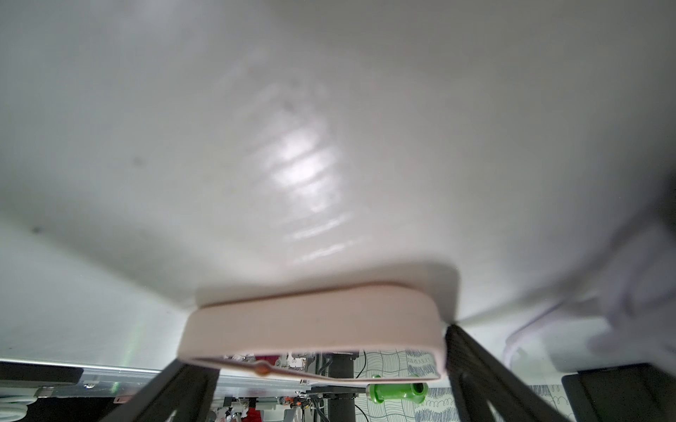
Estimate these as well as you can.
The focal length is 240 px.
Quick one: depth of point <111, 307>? 7 centimetres
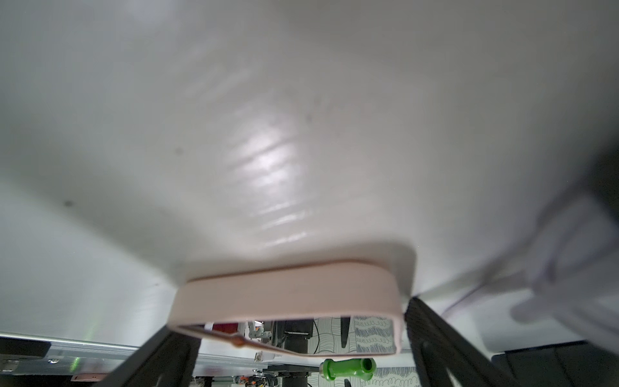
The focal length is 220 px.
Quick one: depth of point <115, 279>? 7 centimetres
